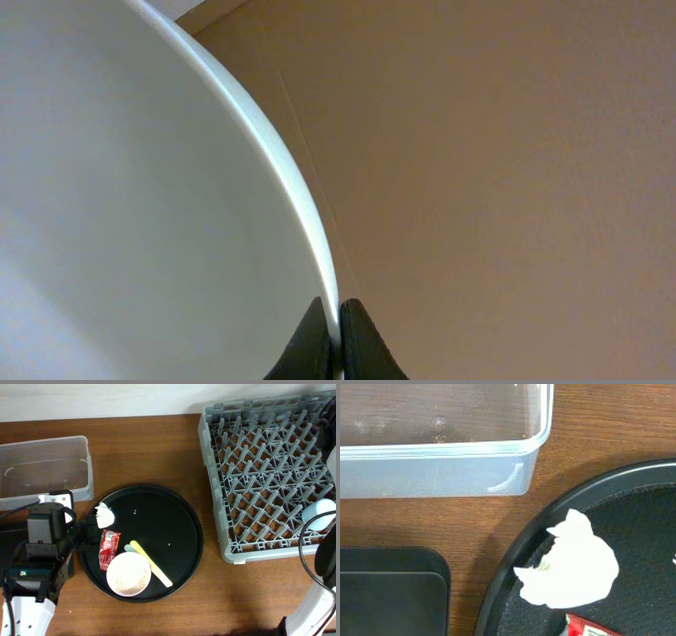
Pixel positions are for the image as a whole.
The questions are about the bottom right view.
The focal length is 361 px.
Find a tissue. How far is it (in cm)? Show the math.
Position in the image: (573, 561)
Edges: (529, 603), (603, 540)
Size in pixels = √((603 - 529)² + (603 - 540)²) = 97 px
True size ≈ 7.4 cm
Depth = focal length × true size / size in pixels = 361 × 7.4 / 97 = 27.5 cm
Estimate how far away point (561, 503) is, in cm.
30.3
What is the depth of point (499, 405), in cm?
35.8
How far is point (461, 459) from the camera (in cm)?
24.9
